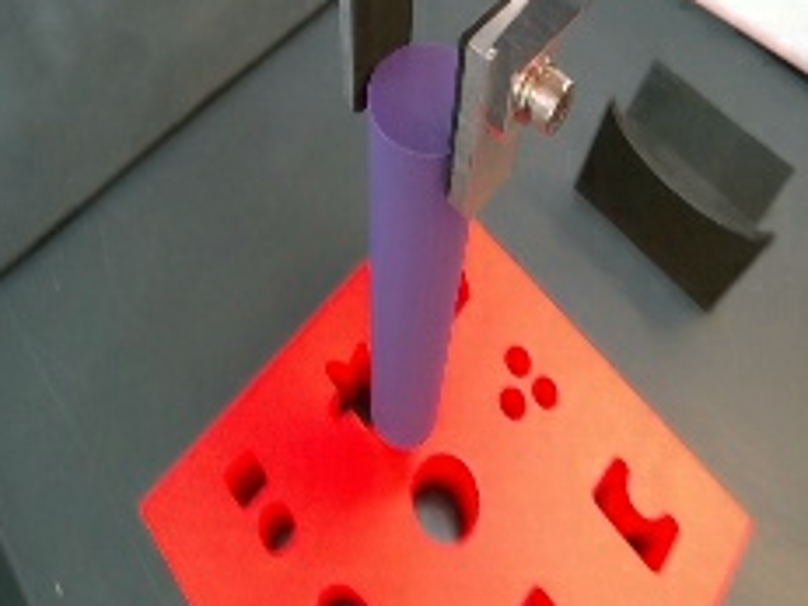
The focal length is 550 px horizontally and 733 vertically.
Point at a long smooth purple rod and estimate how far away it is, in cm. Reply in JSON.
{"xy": [417, 239], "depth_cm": 17.3}
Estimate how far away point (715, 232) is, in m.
0.36
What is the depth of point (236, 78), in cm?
46.4
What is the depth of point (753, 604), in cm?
31.5
